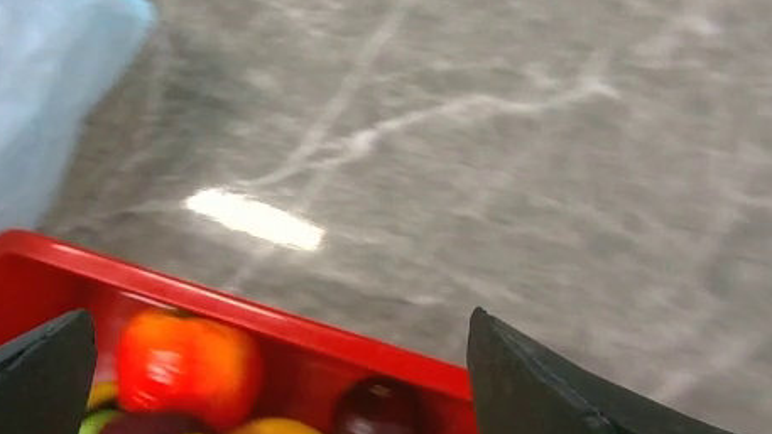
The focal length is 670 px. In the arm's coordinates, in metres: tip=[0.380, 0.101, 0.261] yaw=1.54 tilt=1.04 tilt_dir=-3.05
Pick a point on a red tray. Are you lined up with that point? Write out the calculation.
Red tray: pixel (306, 345)
Spot straight below the gripper: (365, 338)
Error right in the image ≈ -0.028 m
Error up in the image ≈ -0.003 m
Image right, in the arm's axes = (cos(yaw), sin(yaw)) = (cos(1.54), sin(1.54)) = (0.031, 1.000)
Image up, in the arm's axes = (-sin(yaw), cos(yaw)) = (-1.000, 0.031)
Move = error right * image right + error up * image up = -0.028 * (0.031, 1.000) + (-0.003) * (-1.000, 0.031) = (0.002, -0.028) m
Goal = tip + move = (0.380, 0.101) + (0.002, -0.028) = (0.382, 0.073) m
Distance to move = sqrt(0.002^2 + (-0.028)^2) = 0.028 m
Lined up (within 0.02 m)? 0.028 >= 0.02, so no
